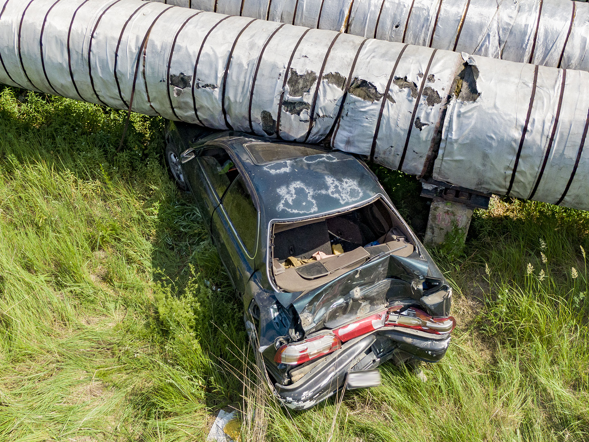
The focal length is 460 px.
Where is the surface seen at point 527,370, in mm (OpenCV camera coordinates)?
(1963, 1267, 3953)

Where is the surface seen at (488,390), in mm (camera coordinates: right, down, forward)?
(1575, 1377, 3791)

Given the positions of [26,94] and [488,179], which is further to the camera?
[26,94]

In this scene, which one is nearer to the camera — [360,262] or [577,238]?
[360,262]

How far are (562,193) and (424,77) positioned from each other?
1711 millimetres

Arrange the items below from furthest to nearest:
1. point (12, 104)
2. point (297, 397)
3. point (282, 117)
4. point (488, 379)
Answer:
point (12, 104), point (282, 117), point (488, 379), point (297, 397)

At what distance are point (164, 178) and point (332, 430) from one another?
3503mm

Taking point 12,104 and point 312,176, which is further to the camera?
point 12,104

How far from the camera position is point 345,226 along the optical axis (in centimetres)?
445

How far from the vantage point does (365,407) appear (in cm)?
371

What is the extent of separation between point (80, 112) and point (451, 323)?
5.32 m

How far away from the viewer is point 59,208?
4.96 m

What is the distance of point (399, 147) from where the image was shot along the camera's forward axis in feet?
15.1

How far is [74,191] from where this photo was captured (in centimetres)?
526

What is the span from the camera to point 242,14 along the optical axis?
6.22 metres

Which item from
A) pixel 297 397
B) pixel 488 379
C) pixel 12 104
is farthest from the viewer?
pixel 12 104

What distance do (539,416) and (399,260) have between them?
5.36ft

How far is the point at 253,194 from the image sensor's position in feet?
12.9

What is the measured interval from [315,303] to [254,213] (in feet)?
3.30

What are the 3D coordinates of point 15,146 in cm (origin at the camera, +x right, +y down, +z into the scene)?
(-352, -94, 573)

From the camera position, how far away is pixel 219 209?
4411 mm

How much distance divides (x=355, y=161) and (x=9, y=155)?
14.0 feet

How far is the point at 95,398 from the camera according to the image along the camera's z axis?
368 centimetres
